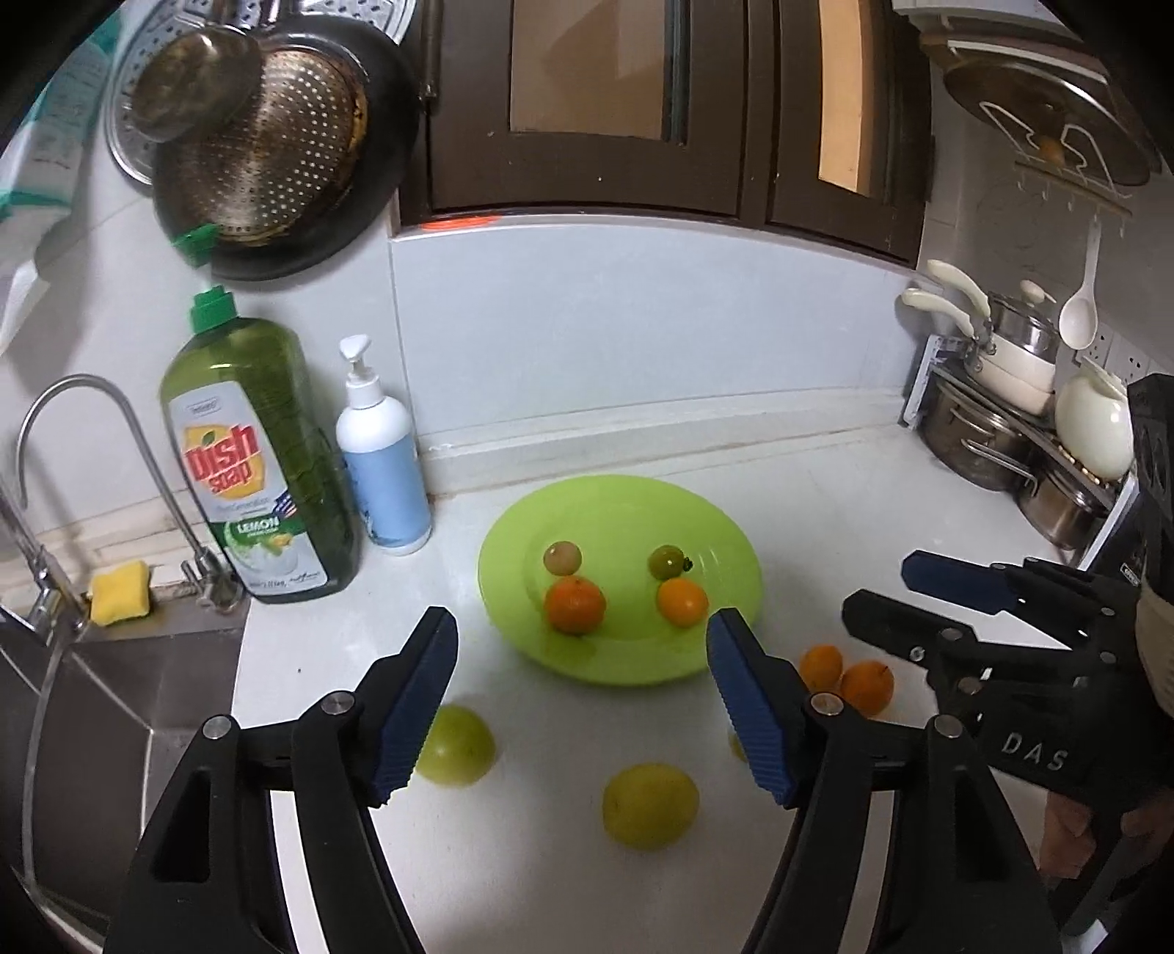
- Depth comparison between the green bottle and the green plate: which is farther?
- The green plate.
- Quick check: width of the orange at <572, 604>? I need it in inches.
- 1.6 inches.
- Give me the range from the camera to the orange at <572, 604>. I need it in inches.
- 11.5 inches.
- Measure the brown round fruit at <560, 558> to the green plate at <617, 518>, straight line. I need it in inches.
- 3.5 inches.
